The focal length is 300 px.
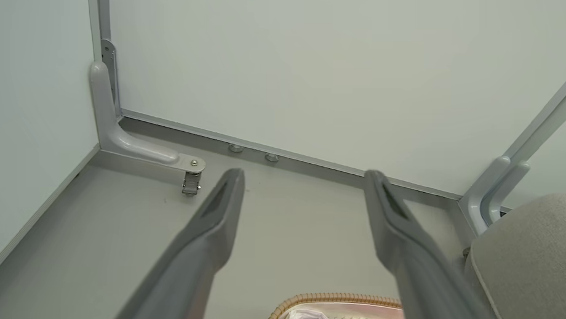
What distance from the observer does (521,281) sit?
48.6cm

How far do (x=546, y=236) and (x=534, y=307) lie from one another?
0.407ft

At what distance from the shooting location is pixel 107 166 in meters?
0.727

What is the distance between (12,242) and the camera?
0.441 metres

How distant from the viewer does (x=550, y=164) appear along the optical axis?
0.776 meters

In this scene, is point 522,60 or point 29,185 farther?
point 522,60

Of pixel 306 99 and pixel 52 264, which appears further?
pixel 306 99

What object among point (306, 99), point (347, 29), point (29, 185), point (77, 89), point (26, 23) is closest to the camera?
point (26, 23)

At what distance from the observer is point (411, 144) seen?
30.25 inches

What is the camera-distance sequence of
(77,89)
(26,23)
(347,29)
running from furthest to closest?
1. (347,29)
2. (77,89)
3. (26,23)

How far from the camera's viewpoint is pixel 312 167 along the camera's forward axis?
3.044 ft

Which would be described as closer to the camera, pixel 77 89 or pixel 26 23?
pixel 26 23

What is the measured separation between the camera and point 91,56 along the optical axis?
55.9cm

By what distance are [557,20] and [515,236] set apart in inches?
17.56

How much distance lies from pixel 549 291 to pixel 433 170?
1.378ft

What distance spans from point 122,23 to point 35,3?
265mm

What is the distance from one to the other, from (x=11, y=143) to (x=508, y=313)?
0.837m

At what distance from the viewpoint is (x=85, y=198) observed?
0.647 meters

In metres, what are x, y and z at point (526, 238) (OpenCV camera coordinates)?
(0.449, 0.143, 0.509)

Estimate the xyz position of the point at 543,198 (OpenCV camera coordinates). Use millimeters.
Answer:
(499, 73, 531)

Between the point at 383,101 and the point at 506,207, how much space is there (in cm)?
56.6

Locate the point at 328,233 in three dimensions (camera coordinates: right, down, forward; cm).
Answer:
(11.7, 18.6, 74.2)

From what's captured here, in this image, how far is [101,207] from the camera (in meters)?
0.639
